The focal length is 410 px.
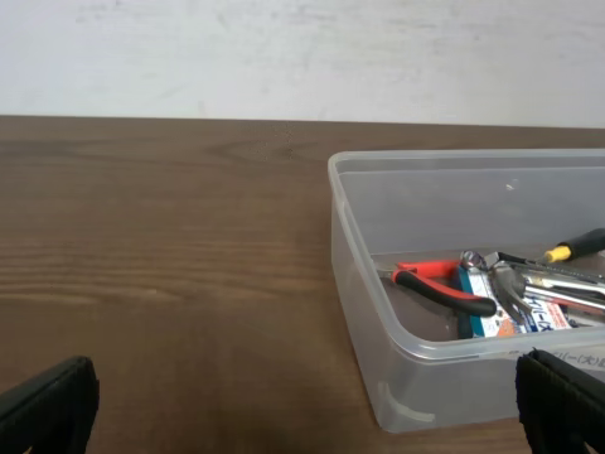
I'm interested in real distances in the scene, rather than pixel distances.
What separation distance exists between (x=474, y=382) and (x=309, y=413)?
0.101m

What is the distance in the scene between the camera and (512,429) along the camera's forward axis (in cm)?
24.6

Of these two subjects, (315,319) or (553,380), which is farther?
(315,319)

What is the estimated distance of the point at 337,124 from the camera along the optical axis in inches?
23.52

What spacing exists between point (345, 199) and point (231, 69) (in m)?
0.358

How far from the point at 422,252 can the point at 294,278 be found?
0.126 metres

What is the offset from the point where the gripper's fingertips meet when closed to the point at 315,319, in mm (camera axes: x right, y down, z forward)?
(7, 36, 215)

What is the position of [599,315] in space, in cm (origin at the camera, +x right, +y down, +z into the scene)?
(22.0, 6.6, 29.0)

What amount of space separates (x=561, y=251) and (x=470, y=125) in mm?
328

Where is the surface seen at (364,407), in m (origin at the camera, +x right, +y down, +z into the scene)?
(0.039, 0.114, 0.255)

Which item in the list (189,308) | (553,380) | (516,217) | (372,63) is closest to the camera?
(553,380)

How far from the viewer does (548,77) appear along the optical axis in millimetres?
584

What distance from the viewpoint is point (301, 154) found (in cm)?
51.8

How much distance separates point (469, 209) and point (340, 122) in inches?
11.56

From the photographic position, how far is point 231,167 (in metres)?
0.486

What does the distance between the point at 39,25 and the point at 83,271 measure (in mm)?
357

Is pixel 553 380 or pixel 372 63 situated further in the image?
pixel 372 63

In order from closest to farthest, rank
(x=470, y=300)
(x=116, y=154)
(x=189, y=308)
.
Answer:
(x=470, y=300)
(x=189, y=308)
(x=116, y=154)

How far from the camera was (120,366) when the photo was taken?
27.0 cm

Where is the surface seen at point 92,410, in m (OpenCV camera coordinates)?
(-0.048, 0.042, 0.095)

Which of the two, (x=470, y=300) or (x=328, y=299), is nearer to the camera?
(x=470, y=300)

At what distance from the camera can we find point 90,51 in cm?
52.7

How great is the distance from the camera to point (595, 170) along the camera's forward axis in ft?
1.144

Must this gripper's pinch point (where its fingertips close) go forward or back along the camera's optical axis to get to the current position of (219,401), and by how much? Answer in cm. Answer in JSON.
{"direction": "forward", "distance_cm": 15.9}

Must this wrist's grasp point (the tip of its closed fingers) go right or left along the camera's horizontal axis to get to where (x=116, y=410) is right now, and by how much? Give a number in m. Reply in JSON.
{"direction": "left", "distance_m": 0.114}

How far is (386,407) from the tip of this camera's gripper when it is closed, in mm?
160

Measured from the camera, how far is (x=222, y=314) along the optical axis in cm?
30.9
